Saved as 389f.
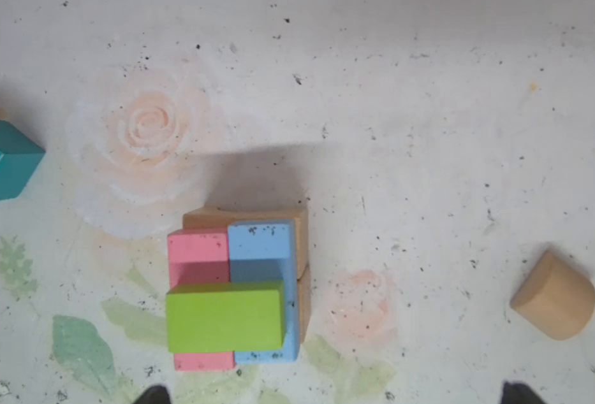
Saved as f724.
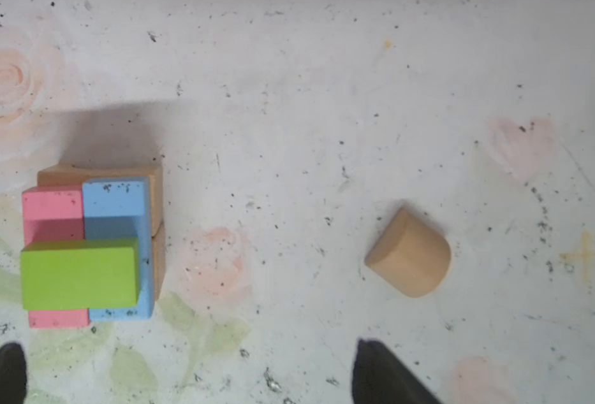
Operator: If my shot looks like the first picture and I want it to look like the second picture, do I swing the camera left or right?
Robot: Right.
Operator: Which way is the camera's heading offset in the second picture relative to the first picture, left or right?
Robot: Right.
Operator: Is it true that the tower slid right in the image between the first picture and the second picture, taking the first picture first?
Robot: No.
